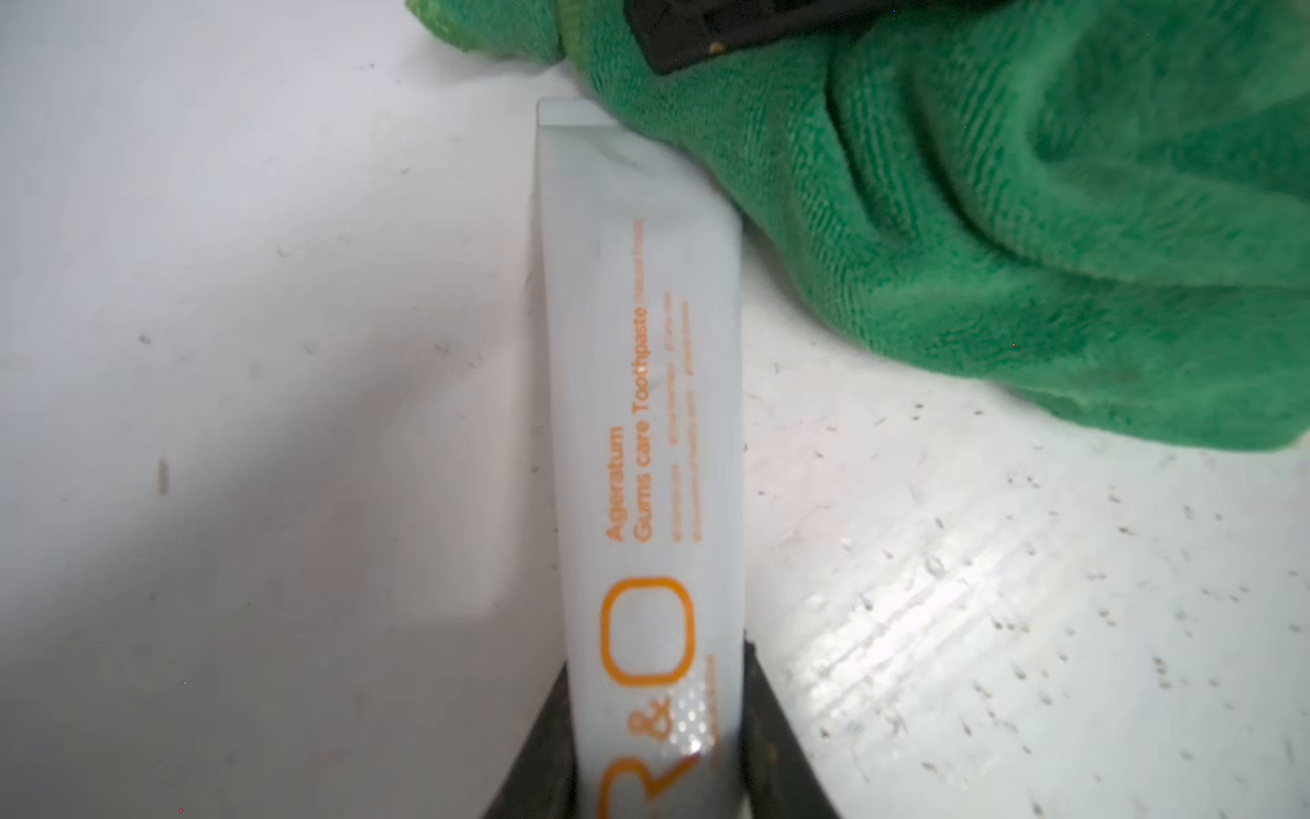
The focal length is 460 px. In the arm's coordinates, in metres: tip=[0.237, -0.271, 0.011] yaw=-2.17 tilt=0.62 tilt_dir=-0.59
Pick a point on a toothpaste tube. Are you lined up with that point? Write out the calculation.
Toothpaste tube: at (639, 354)
Spot straight below the gripper: (653, 661)
Error right in the picture ≈ -0.003 m
Error up in the picture ≈ 0.055 m
Picture right, in the arm's axes = (cos(yaw), sin(yaw)) = (cos(-2.17), sin(-2.17)) = (-0.564, -0.826)
Picture up, in the arm's axes = (-sin(yaw), cos(yaw)) = (0.826, -0.564)
Move = error right * picture right + error up * picture up = -0.003 * (-0.564, -0.826) + 0.055 * (0.826, -0.564) = (0.047, -0.029) m
New position = tip + move = (0.237, -0.271) + (0.047, -0.029) = (0.284, -0.300) m
Length of the move = sqrt(0.047^2 + (-0.029)^2) = 0.055 m
Lined up (within 0.02 m)? 0.055 >= 0.02, so no
